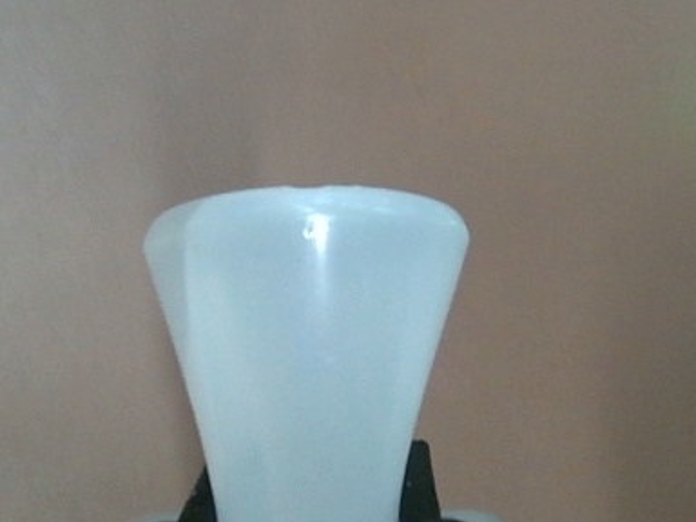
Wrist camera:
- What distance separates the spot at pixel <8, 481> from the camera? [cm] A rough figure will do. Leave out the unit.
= 30
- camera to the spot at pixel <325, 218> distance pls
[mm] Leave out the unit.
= 118
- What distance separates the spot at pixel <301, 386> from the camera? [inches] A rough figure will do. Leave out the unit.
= 5
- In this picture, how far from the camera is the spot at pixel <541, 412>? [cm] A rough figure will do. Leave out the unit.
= 40
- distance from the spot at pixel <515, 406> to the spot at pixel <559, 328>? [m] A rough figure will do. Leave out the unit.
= 0.05
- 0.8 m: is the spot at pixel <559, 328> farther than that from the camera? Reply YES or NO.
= NO
